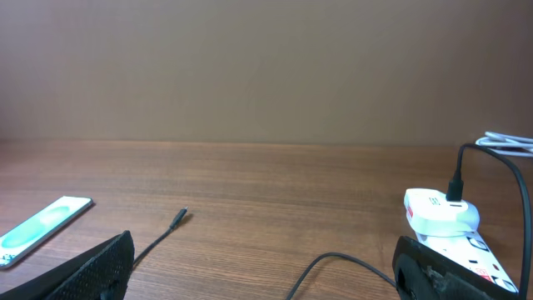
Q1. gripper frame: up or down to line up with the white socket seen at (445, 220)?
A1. down

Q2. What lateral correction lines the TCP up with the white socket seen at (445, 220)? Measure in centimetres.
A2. 20.0 centimetres to the right

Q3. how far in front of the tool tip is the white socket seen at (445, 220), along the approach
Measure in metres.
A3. 0.166 metres

